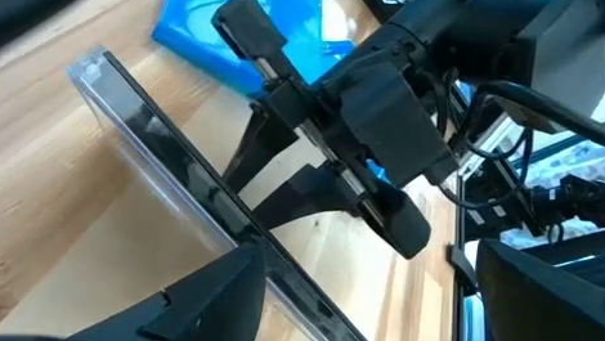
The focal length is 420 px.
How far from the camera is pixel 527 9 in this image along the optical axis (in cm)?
18.7

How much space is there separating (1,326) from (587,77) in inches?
10.84

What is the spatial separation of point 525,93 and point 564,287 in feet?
0.39

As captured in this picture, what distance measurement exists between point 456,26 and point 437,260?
0.983 feet

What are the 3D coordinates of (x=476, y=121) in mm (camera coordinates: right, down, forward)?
(88, -25, 205)

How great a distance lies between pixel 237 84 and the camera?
1.042 ft

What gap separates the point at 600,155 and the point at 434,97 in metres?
1.85

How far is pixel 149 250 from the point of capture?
0.732ft

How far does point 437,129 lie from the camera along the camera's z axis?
18.7cm

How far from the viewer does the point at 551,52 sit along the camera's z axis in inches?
6.93

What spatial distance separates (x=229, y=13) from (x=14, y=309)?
0.16 metres

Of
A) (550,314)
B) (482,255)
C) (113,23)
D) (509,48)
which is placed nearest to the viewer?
(550,314)

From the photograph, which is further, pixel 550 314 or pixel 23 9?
pixel 23 9

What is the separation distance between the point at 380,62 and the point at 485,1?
0.204ft

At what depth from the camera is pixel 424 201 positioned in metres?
0.49

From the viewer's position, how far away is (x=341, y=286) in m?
0.32

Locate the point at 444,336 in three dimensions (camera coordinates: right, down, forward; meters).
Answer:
(0.142, 0.165, 0.396)

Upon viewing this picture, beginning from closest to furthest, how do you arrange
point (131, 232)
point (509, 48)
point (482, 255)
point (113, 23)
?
point (482, 255) → point (509, 48) → point (131, 232) → point (113, 23)

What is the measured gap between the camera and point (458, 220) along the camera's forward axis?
0.54 m

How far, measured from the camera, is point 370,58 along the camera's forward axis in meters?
0.22

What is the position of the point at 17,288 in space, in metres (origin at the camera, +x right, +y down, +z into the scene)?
(-0.116, 0.049, 0.177)

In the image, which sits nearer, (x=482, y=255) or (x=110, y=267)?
(x=482, y=255)
